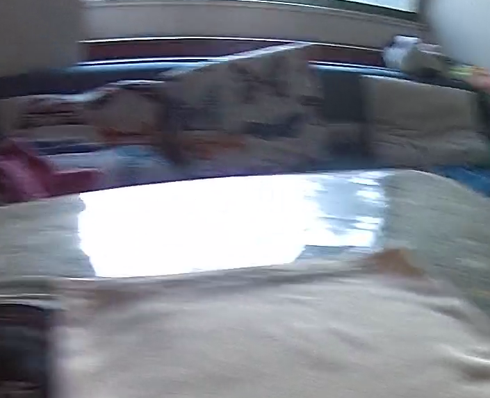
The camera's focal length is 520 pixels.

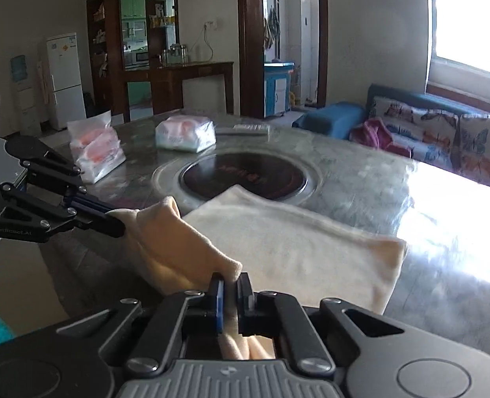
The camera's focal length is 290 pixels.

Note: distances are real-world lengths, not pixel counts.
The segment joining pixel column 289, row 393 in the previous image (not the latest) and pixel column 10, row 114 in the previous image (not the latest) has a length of 1.69 m.
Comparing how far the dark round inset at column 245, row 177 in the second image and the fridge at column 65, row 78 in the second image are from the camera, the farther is the fridge.
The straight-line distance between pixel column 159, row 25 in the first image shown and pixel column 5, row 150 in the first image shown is 1.35 m.
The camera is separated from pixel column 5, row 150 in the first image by 1.44 m.
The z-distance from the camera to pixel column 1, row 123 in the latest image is 3.25 m.
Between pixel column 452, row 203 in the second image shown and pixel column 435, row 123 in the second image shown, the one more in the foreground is pixel column 452, row 203 in the second image shown.
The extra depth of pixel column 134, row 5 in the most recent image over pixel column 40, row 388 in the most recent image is 3.77 m.
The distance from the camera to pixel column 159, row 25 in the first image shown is 2.54 m.
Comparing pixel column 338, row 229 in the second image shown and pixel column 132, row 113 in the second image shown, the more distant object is pixel column 132, row 113 in the second image shown.
